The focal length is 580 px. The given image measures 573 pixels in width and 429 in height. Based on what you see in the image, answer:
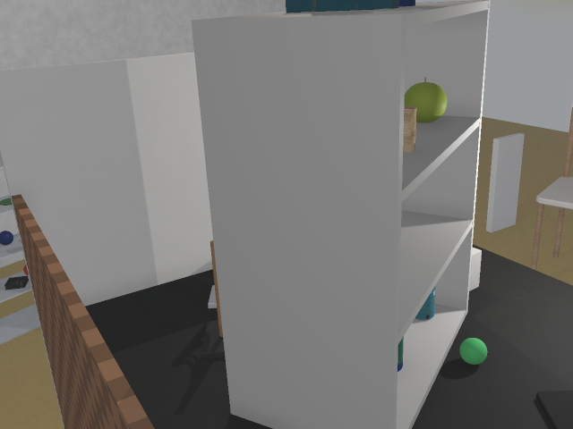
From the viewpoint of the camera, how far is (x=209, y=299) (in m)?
1.41

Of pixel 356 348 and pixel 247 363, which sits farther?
pixel 247 363

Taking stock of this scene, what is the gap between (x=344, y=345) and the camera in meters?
0.87

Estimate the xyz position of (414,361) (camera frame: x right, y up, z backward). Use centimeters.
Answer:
(25.1, -29.0, -113.8)

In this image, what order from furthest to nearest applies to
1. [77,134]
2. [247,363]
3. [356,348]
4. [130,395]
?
[77,134] > [247,363] > [356,348] > [130,395]

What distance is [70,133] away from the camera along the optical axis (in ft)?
4.37

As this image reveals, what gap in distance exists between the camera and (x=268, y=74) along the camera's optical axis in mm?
774

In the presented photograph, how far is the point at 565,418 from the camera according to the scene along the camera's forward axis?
97.5 centimetres

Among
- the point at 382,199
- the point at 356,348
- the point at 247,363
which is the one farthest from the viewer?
the point at 247,363

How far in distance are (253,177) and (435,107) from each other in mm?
434

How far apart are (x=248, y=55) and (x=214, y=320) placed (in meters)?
0.74

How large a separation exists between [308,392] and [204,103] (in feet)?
1.59

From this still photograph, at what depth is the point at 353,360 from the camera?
34.16 inches

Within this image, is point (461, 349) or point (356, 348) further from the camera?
point (461, 349)

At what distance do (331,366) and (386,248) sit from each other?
0.23 m

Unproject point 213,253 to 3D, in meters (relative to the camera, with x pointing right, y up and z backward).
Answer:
(-0.150, -0.080, -1.185)

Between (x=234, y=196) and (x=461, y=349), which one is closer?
(x=234, y=196)

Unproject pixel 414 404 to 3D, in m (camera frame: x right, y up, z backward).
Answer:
(0.227, -0.336, -1.020)

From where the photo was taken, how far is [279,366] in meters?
0.95

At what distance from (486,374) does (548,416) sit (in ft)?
0.47

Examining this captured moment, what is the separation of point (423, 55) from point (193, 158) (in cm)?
64.7

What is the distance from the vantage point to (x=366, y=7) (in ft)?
2.88

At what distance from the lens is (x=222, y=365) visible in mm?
1184
